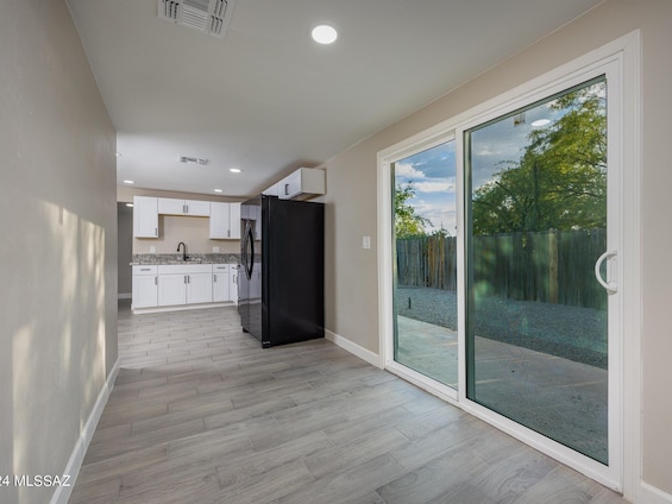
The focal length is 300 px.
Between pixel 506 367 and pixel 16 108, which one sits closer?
pixel 16 108

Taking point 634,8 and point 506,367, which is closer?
point 634,8

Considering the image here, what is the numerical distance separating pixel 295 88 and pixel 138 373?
297 centimetres

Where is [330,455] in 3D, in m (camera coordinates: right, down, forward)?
(-0.03, 1.18, 1.76)

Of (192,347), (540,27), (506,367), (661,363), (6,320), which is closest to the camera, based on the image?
(6,320)

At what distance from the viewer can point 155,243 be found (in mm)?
6355

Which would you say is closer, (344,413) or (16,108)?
(16,108)

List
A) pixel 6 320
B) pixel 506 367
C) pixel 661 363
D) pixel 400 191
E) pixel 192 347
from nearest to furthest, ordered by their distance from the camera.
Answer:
1. pixel 6 320
2. pixel 661 363
3. pixel 506 367
4. pixel 400 191
5. pixel 192 347

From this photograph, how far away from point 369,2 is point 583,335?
2.10 metres

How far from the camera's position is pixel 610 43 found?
1437 mm

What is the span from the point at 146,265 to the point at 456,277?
223 inches

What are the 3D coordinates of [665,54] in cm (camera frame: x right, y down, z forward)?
(144, -86, 127)

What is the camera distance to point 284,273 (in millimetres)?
3934

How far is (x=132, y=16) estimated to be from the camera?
5.35 feet

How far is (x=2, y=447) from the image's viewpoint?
0.95 metres

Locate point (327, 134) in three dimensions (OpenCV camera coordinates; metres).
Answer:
(-0.08, -1.25, 3.24)

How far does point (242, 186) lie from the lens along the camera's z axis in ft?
18.8

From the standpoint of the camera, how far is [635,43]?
53.1 inches

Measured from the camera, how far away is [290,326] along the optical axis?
3.95 m

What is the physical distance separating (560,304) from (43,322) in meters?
2.55

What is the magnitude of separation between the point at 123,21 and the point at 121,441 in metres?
2.43

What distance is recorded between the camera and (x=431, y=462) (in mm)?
1684

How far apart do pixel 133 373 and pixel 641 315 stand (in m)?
3.83
